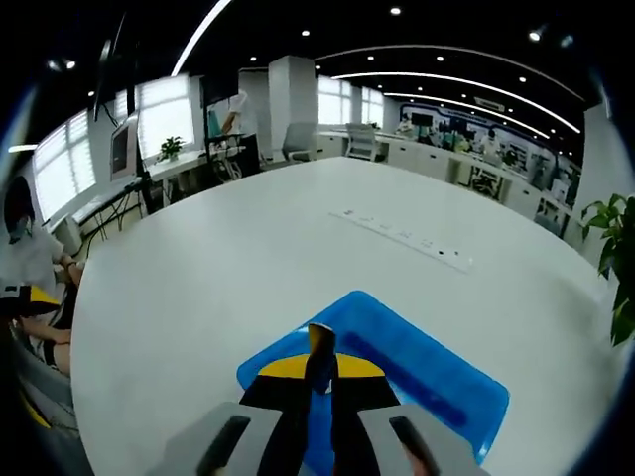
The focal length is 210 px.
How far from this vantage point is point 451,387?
120mm

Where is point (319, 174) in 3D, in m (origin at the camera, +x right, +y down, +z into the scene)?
(-0.001, -0.270, 0.692)

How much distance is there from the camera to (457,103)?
3553 mm

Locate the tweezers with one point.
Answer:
[320, 346]

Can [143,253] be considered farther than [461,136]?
No

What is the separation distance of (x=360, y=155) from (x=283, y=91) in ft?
6.10

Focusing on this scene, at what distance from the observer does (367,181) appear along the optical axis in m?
0.62

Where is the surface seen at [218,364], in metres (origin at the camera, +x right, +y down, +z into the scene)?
(-0.098, 0.109, 0.164)

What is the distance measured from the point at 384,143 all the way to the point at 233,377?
2774 mm

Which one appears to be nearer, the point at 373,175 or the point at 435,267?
the point at 435,267

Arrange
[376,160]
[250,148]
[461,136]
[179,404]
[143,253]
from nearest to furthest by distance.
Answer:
[179,404]
[143,253]
[250,148]
[376,160]
[461,136]

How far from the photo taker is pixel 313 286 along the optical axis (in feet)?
0.84

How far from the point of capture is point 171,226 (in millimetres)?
406

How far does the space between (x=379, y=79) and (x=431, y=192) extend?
544.8 cm

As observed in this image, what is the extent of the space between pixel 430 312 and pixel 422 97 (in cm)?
639.5

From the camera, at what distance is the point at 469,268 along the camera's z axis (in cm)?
27.7

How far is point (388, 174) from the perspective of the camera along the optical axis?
723mm

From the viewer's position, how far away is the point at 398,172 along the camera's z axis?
76.4 cm
